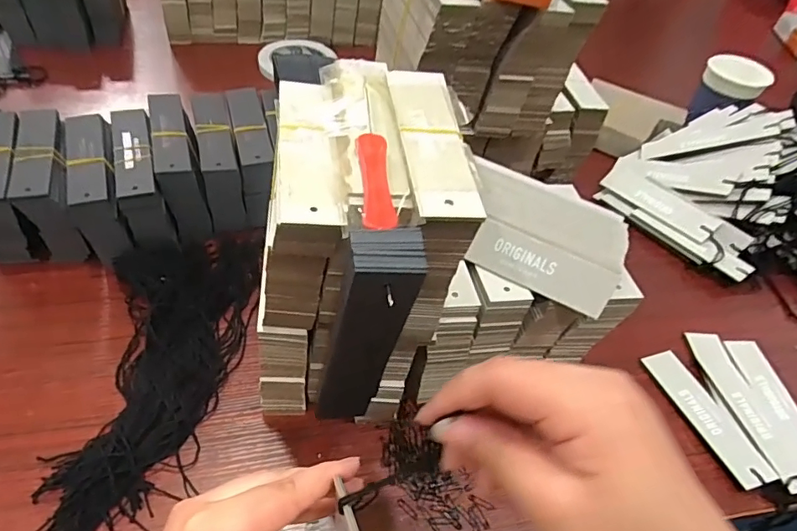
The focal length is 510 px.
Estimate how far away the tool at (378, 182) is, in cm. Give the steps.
Edge pixels: (372, 133), (380, 230)
Actual size parallel to the image plane ≈ 4.7 cm
Apparent size = √((380 − 372)² + (230 − 133)²) = 97 px
Distance from the camera = focal length × actual size / apparent size = 510 × 4.7 / 97 = 24.7 cm
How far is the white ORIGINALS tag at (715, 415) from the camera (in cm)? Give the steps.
Edge pixels: (656, 353), (763, 485)
Actual size parallel to the image plane ≈ 14.2 cm
Apparent size = √((763 − 656)² + (485 − 353)²) = 170 px
Distance from the camera = focal length × actual size / apparent size = 510 × 14.2 / 170 = 42.6 cm
